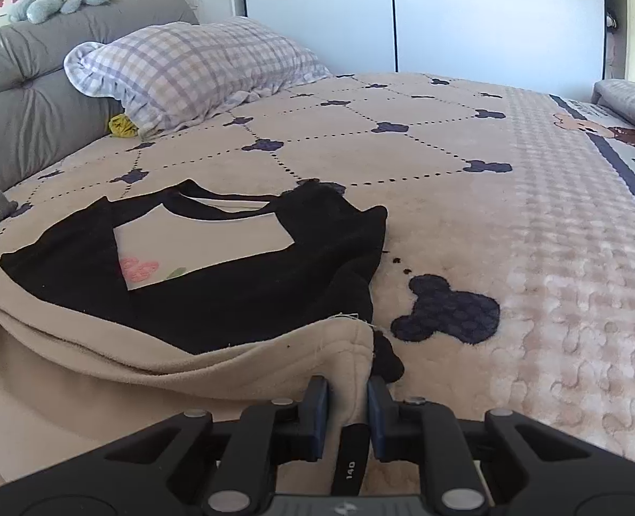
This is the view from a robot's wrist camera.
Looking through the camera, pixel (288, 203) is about 12.8 inches away.
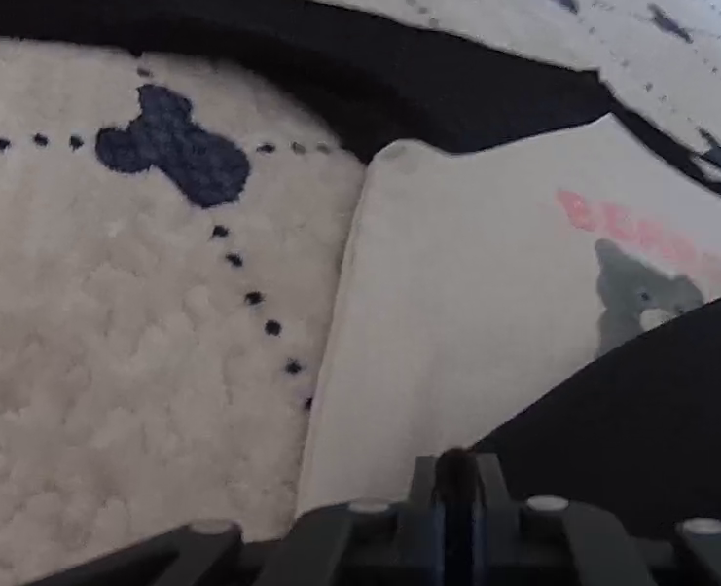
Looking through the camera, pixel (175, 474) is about 7.1 inches away.
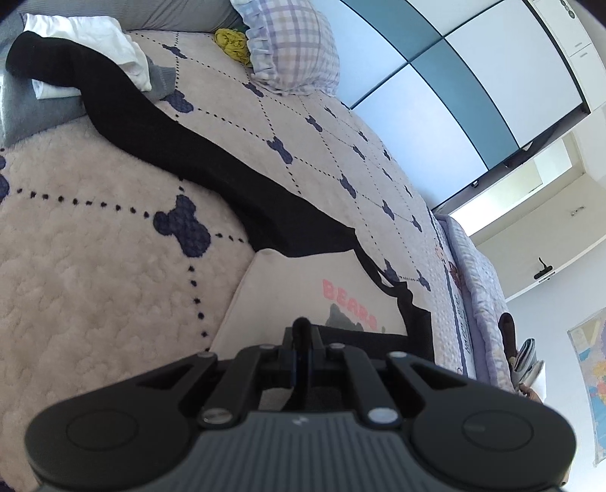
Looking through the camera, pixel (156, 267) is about 7.9 inches away.
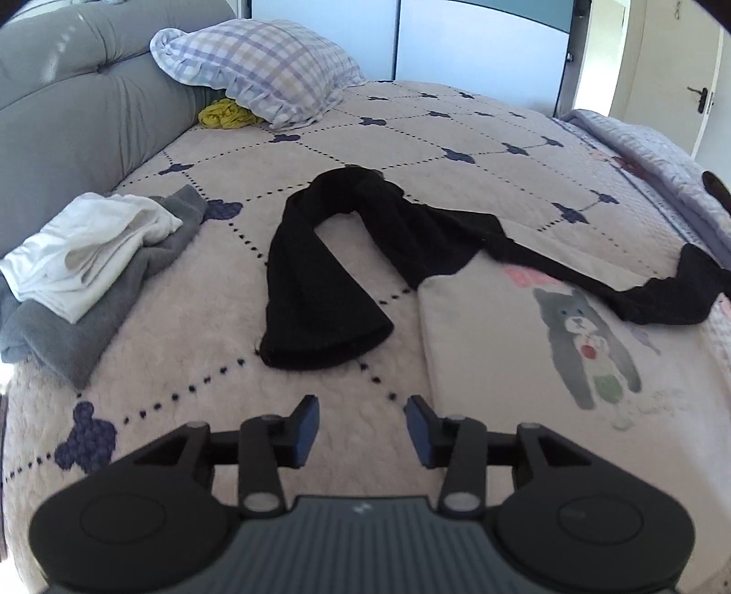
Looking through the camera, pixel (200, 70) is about 19.8 inches away.
